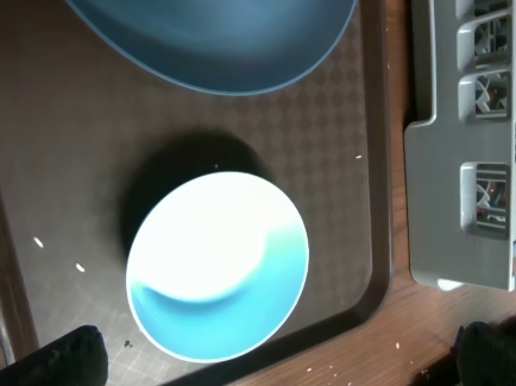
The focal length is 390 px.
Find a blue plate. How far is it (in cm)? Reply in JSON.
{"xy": [216, 273], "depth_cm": 28.5}
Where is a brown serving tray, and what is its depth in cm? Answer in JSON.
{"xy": [74, 131], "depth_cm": 22.5}
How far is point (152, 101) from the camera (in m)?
0.246
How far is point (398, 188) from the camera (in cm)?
37.7
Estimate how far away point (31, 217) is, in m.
0.220
